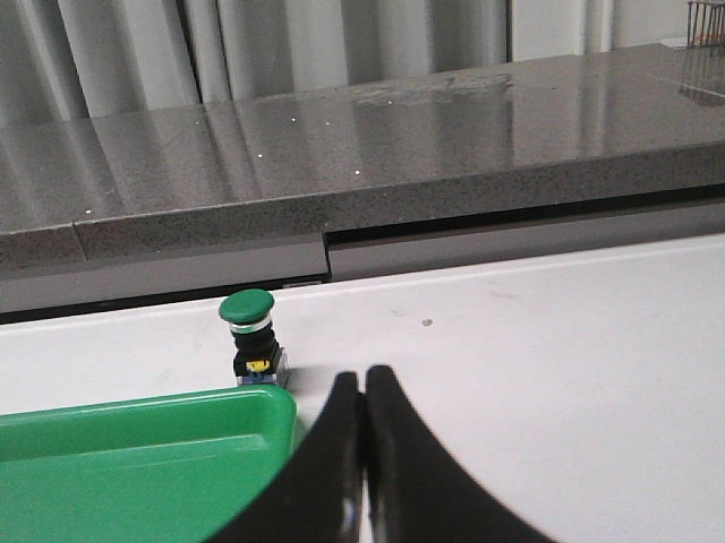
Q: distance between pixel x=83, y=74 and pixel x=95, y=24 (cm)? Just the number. 9.2
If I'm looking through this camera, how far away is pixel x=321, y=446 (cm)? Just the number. 8.3
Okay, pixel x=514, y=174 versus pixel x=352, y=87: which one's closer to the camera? pixel x=514, y=174
